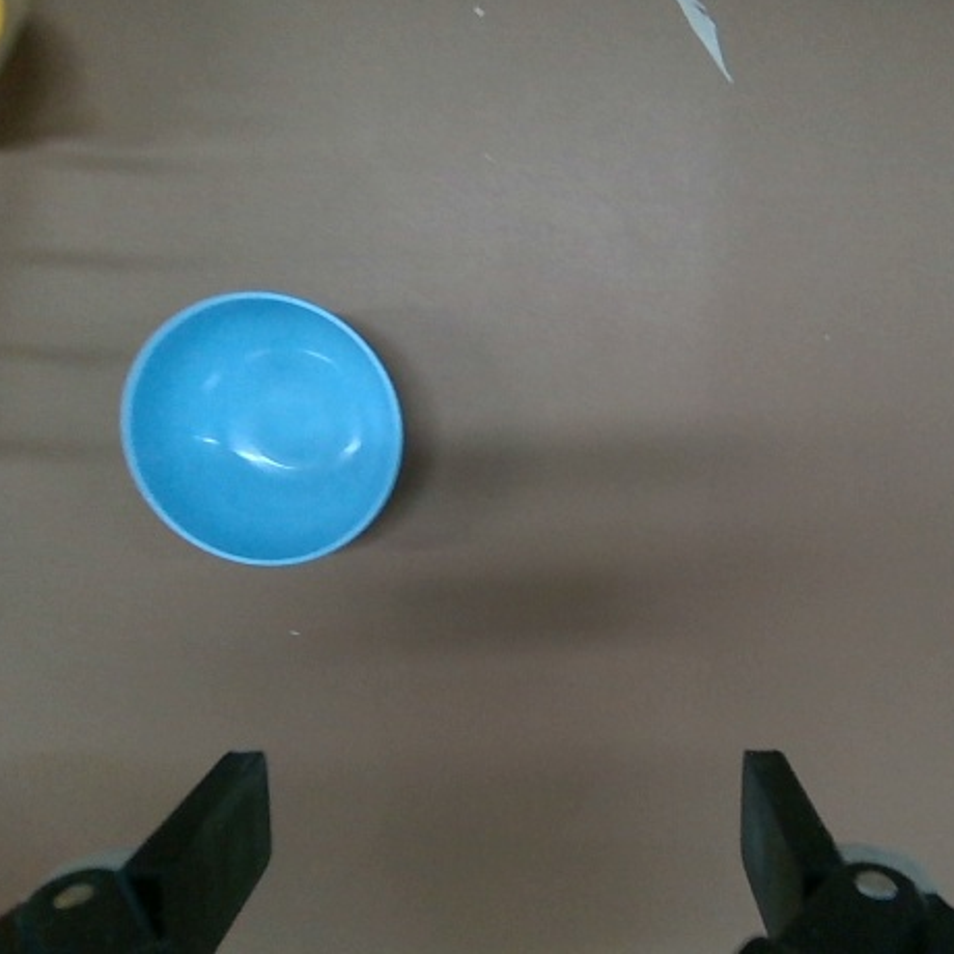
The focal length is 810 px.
Give a pixel on the blue bowl, and its distance along the optical axis in m. Answer "None" if you can't see it.

(x=262, y=430), 0.430 metres

